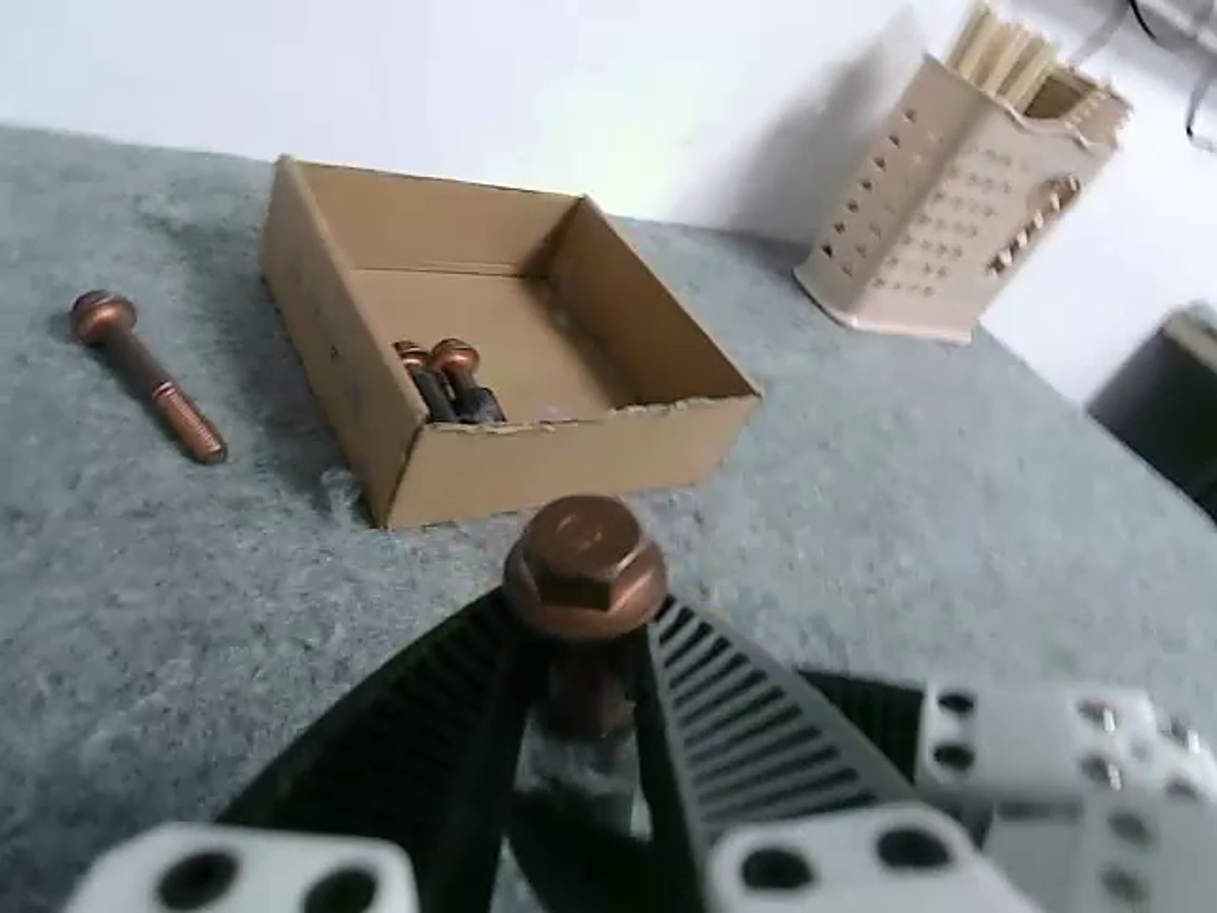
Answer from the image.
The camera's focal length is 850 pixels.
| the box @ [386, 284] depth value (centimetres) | 40 |
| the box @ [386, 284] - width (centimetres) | 18 |
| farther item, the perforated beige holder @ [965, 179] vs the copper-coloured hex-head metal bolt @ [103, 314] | perforated beige holder |
